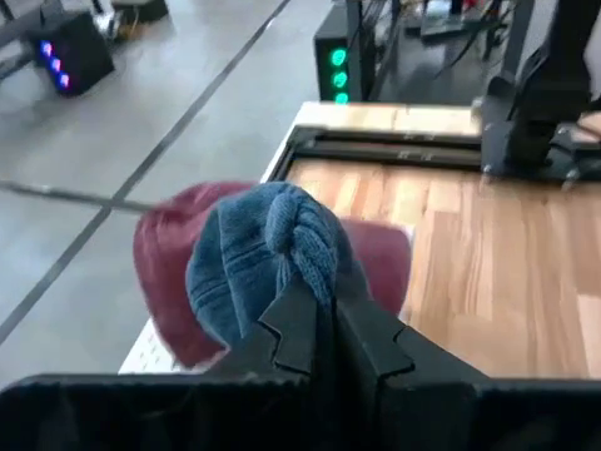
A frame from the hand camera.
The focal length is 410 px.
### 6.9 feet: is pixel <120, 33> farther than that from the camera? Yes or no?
yes

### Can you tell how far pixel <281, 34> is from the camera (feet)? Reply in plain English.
Somewhere near 10.8 feet.

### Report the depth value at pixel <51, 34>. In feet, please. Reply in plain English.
About 8.9 feet.

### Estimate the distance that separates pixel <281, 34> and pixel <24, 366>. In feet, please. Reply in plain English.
approx 9.5 feet

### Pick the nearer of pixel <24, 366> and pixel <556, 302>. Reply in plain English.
Pixel <556, 302>, by the look of it.

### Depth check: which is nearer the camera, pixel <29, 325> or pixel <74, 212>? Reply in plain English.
pixel <29, 325>

